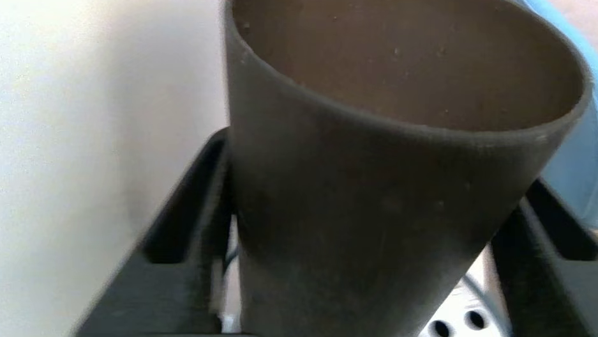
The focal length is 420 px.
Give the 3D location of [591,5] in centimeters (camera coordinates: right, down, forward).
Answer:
(64.4, -35.7, 87.7)

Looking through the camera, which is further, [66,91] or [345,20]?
[345,20]

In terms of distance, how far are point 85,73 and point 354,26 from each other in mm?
64

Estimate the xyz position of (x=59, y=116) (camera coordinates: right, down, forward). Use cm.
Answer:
(-4.7, -1.0, 8.3)

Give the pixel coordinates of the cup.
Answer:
[380,164]

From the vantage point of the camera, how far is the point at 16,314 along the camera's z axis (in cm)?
10.2

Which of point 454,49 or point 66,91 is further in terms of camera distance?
point 454,49

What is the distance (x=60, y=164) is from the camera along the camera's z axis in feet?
0.287

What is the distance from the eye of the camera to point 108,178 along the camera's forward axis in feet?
0.325

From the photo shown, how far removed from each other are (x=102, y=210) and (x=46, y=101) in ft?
0.102

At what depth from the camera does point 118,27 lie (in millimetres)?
90

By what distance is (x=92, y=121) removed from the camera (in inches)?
3.54

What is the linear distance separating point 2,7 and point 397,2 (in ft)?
0.271

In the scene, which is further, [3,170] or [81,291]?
[81,291]

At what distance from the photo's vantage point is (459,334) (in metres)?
0.147

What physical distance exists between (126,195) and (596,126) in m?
0.532

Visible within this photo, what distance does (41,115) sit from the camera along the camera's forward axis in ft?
0.264

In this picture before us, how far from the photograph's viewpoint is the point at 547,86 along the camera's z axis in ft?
0.277
